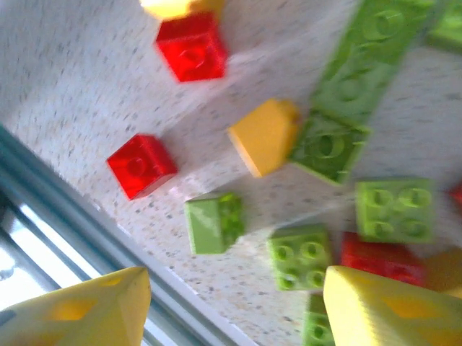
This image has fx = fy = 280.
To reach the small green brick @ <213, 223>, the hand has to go left.
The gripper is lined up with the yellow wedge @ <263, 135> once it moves 1.4 cm to the right and 2.7 cm up.
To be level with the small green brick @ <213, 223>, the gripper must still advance 6.0 cm.
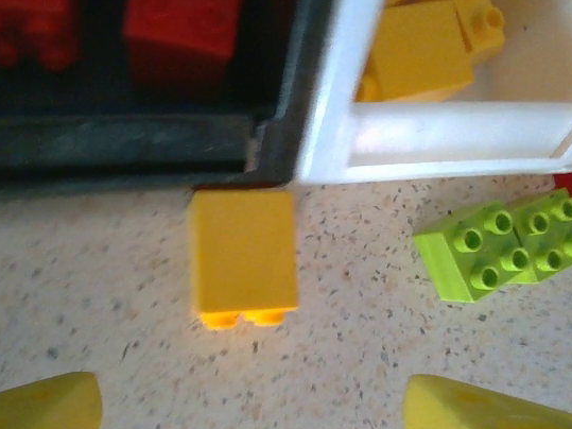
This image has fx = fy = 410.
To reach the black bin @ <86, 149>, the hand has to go left.
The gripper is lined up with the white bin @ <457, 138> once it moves 6.9 cm to the right and 4.2 cm up.
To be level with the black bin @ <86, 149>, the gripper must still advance 4.5 cm.
